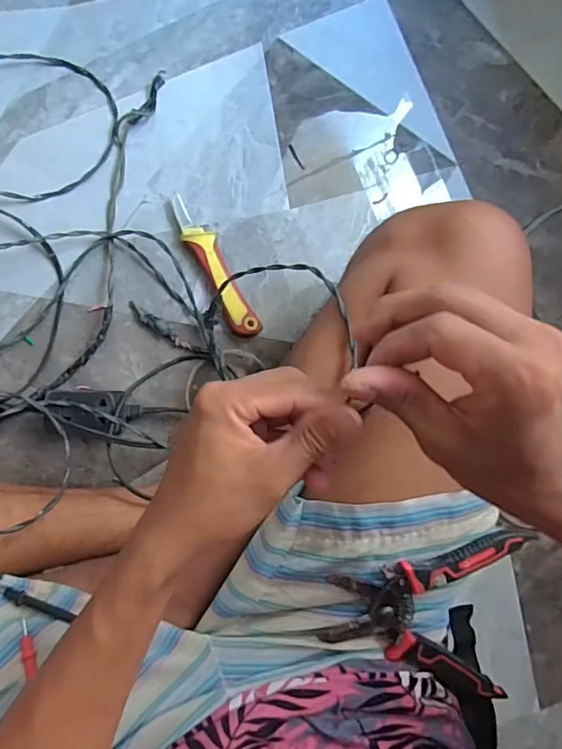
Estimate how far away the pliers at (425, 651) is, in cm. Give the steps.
Edges: (317, 635), (531, 535)
Actual size across the line of sight ≈ 17.4 cm
Apparent size = sqrt((531 - 317)^2 + (635 - 535)^2) = 236 px
Focal length ≈ 520 px
Depth = focal length * actual size / apparent size = 520 * 17.4 / 236 = 38.3 cm
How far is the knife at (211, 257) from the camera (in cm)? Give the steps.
Edges: (174, 195), (253, 337)
Actual size across the line of sight ≈ 17.0 cm
Apparent size = sqrt((253 - 174)^2 + (337 - 195)^2) = 162 px
Depth = focal length * actual size / apparent size = 520 * 17.0 / 162 = 54.6 cm
